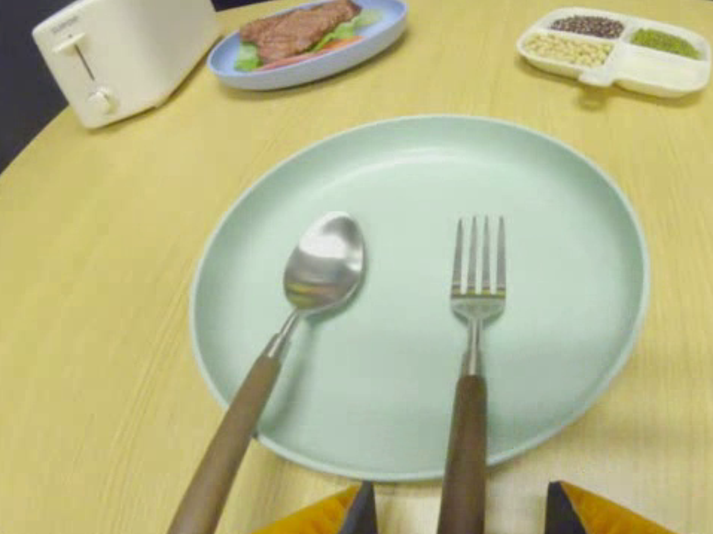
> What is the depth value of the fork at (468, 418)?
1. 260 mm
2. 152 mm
2
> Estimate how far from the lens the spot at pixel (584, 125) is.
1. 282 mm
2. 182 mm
1
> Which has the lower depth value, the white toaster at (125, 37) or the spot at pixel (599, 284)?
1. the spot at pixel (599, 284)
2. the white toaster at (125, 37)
1
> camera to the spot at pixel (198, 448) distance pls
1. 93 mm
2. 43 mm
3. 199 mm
3
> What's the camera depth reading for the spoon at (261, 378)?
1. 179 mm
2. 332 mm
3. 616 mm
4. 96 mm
1
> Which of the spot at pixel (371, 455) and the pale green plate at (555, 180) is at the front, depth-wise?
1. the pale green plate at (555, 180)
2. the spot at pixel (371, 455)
2
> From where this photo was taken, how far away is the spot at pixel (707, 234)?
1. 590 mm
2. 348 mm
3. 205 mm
3
